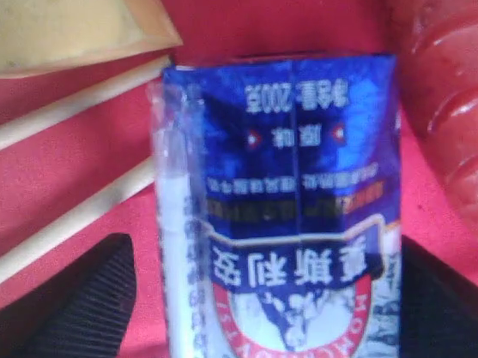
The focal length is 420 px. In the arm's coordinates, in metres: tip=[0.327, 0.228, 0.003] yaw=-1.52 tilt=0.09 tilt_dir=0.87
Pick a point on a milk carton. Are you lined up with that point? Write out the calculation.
Milk carton: at (284, 216)
Spot straight below the gripper: (261, 265)
Offset right in the image ≈ 0.005 m
Offset up in the image ≈ 0.031 m
Image right, in the arm's axes = (cos(yaw), sin(yaw)) = (cos(-1.52), sin(-1.52)) = (0.051, -0.999)
Image up, in the arm's axes = (-sin(yaw), cos(yaw)) = (0.999, 0.051)
Move = offset right × image right + offset up × image up = 0.005 × (0.051, -0.999) + 0.031 × (0.999, 0.051) = (0.031, -0.003) m
New position = tip + move = (0.327, 0.228) + (0.031, -0.003) = (0.358, 0.225) m
Distance to move = √(0.031² + (-0.003)²) = 0.031 m
Lined up (within 0.02 m)? 0.031 ≥ 0.02, so no
